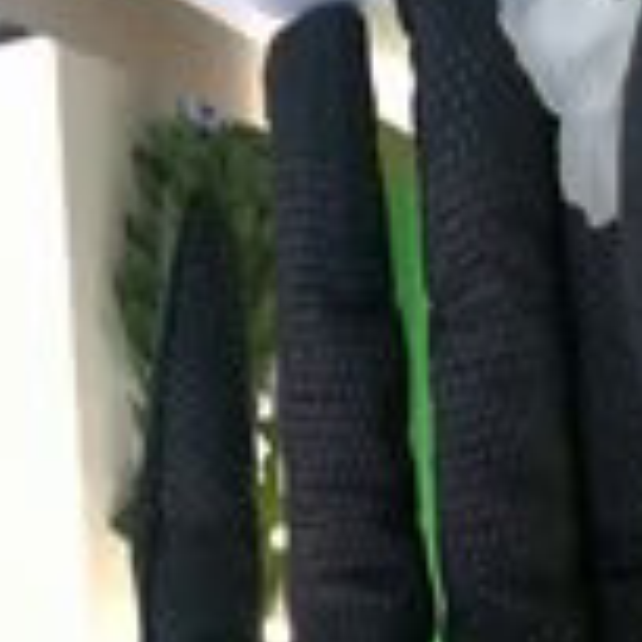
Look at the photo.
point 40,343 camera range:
289.7cm
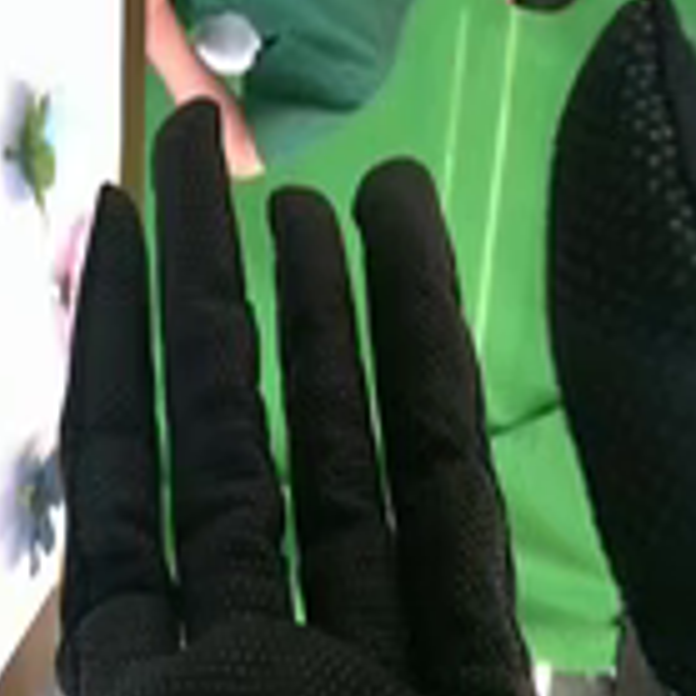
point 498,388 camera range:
145.1cm
